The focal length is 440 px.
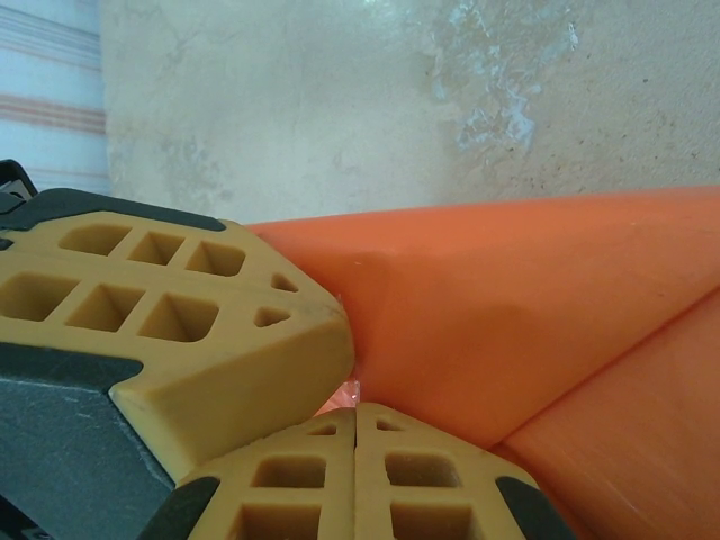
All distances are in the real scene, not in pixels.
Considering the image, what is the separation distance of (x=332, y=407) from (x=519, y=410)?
38 mm

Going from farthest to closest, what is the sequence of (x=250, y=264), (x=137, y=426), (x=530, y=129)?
1. (x=530, y=129)
2. (x=250, y=264)
3. (x=137, y=426)

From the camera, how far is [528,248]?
7.0 centimetres

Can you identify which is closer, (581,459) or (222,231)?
(581,459)

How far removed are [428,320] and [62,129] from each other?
65.4cm

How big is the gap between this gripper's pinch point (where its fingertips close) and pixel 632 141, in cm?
17.3

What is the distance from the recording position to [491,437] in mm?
75

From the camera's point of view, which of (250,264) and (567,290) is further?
(250,264)

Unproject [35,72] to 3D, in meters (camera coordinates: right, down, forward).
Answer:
(-0.402, -0.243, 0.549)

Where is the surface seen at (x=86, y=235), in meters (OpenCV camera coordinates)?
(-0.054, -0.006, 0.088)

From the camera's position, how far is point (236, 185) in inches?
15.01

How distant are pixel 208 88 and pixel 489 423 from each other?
0.411m

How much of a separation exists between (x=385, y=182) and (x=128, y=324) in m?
0.222

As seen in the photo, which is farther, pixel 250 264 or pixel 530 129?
pixel 530 129

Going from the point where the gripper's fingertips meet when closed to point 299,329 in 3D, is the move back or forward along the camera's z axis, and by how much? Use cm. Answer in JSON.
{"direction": "back", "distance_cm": 1.8}

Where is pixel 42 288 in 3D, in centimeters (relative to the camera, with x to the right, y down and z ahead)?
(-5.3, 0.4, 7.4)

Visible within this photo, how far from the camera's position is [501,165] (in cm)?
22.5

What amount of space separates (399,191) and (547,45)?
0.106m

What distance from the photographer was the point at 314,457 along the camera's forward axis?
0.234ft

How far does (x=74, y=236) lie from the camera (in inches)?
3.38

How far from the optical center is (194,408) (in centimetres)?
6.4

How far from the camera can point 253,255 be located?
0.091m

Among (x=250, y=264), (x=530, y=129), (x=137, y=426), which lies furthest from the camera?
(x=530, y=129)

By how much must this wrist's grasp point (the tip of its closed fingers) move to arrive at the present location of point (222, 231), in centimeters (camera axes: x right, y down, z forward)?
(-3.0, -4.2, 0.2)

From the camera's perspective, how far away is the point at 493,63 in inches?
8.86

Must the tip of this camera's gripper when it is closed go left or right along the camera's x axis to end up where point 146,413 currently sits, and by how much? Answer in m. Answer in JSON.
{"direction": "left", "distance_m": 0.030}

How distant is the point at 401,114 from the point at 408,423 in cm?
21.9
